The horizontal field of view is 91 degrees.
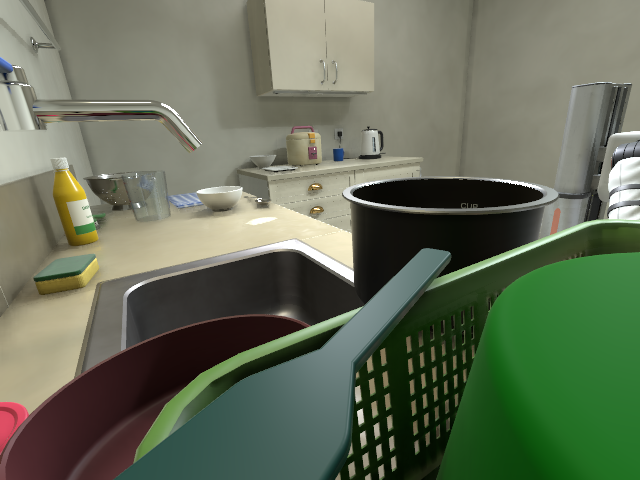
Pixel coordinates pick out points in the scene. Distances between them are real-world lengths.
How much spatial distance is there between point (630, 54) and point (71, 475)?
130.67 inches

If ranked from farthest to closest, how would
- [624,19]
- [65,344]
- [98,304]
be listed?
1. [624,19]
2. [98,304]
3. [65,344]

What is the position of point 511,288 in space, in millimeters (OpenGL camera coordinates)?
(74, -19, -121)

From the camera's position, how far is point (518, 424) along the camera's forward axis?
0.229 feet

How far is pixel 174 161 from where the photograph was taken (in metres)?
2.016

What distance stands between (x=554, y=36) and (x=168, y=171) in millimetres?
3103

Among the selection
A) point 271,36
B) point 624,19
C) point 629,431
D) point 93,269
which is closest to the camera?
point 629,431

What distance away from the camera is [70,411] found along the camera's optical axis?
0.222 metres

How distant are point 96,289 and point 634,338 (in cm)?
63.0

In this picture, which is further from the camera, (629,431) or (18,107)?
(18,107)

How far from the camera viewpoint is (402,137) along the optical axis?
292.3 centimetres

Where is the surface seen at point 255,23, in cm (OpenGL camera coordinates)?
(-40.2, 134.8, -194.5)

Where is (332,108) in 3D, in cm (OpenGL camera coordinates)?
(10.0, 104.7, -248.8)

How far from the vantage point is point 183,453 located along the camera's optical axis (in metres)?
0.090

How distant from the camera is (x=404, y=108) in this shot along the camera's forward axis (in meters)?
2.852

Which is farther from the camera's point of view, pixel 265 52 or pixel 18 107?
pixel 265 52

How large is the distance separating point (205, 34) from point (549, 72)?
2.660 metres

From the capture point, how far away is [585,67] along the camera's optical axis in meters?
2.354

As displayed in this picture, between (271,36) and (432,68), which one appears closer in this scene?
(271,36)

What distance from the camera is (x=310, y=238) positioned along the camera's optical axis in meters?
0.714

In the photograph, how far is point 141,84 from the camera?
1.831 m

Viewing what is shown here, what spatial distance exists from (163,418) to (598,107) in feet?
4.070

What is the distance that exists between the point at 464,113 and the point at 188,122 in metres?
2.726
